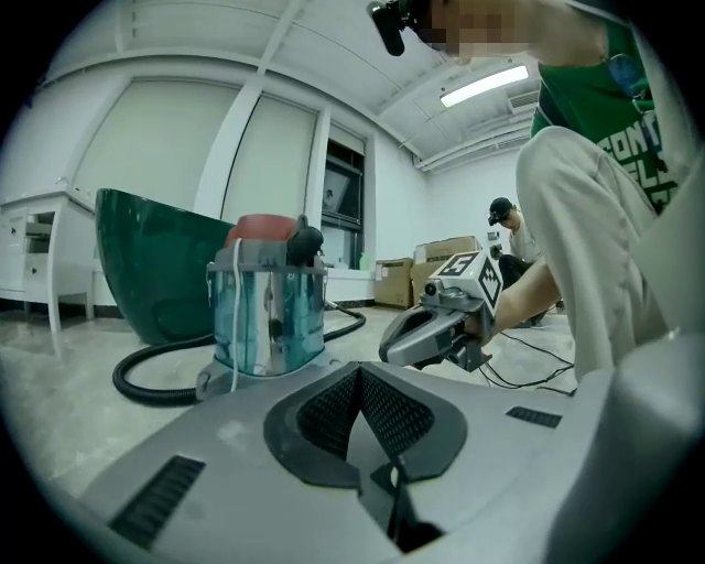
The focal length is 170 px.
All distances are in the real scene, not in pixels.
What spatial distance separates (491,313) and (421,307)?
3.85 inches

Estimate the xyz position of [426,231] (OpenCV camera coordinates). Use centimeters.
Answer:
(125.8, -88.7, 274.8)

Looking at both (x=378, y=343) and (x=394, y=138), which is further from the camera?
(x=394, y=138)

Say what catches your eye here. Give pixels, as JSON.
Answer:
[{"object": "green tub", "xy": [153, 264]}]

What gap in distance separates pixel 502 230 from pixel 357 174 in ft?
7.500

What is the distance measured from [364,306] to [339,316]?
0.576 metres

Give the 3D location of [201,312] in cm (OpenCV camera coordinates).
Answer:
(-62.3, 12.2, 52.6)

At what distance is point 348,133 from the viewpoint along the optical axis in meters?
1.945

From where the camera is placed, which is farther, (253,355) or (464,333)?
(253,355)

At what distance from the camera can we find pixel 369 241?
6.772 feet

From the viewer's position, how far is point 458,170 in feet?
7.785

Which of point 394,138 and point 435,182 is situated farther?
point 435,182

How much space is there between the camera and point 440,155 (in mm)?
2230

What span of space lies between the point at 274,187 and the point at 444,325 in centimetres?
181.0

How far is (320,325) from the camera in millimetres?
406

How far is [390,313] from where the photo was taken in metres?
1.519

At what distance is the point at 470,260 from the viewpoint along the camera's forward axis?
0.202 m

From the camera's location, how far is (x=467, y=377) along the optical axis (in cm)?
41.4
